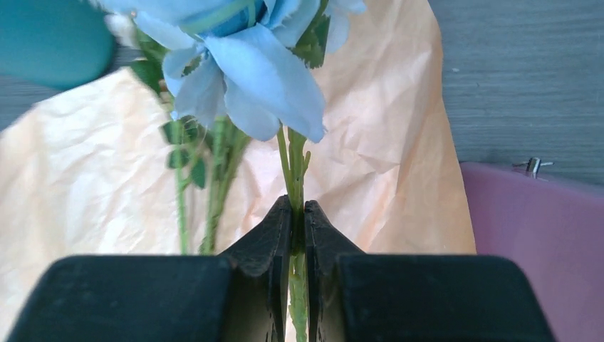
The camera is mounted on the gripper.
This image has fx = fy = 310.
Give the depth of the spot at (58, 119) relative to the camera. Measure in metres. Roughly 0.280 m.
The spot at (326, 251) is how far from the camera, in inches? It's roughly 3.3 in from the lens.
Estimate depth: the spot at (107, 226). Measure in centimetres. 29.1 cm.
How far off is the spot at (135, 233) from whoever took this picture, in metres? It's 0.286 m away.
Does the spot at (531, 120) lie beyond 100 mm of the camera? Yes
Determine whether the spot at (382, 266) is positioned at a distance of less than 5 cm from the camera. Yes
